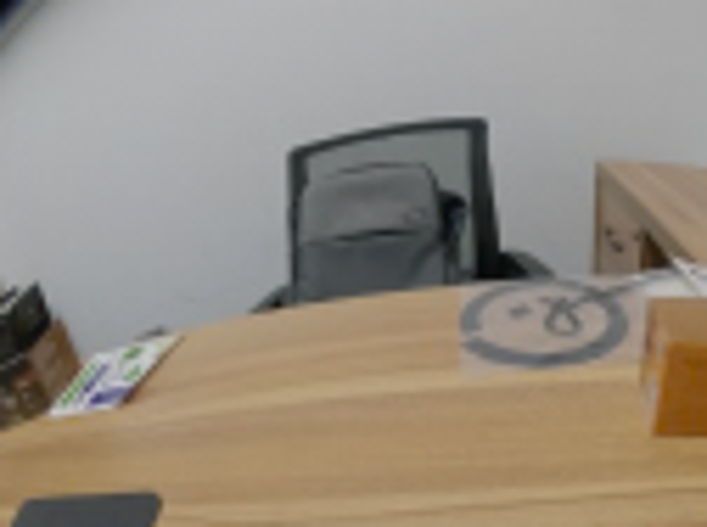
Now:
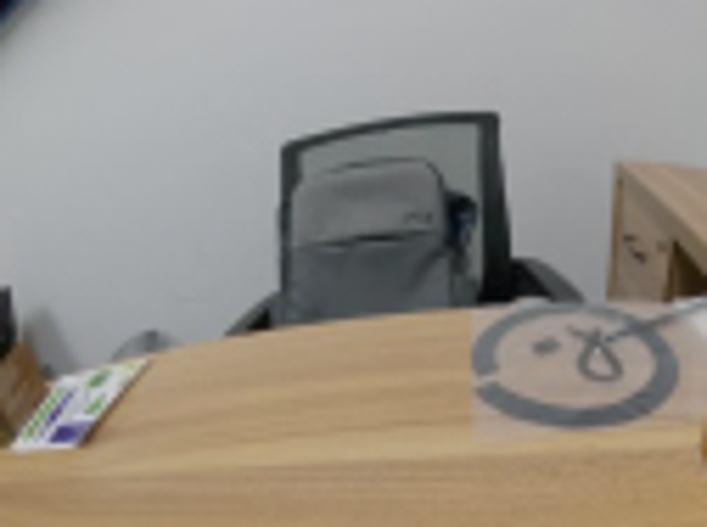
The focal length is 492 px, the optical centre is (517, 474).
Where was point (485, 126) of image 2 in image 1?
[474, 131]
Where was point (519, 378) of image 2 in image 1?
[497, 334]
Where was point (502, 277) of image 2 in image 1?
[491, 266]
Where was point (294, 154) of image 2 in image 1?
[300, 159]
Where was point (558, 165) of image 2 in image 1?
[544, 165]
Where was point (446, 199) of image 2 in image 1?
[439, 198]
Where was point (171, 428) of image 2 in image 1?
[208, 383]
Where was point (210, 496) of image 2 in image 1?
[248, 426]
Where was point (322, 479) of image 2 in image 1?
[341, 408]
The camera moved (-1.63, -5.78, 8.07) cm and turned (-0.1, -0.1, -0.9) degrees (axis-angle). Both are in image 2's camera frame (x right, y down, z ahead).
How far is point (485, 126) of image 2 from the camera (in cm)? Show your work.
Match in image 1: (474, 131)
Lens distortion: too large to triangulate
Depth by eye ≈ 73.7 cm
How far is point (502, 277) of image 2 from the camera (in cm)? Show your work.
Match in image 1: (491, 266)
Lens distortion: too large to triangulate
Depth by eye ≈ 85.7 cm
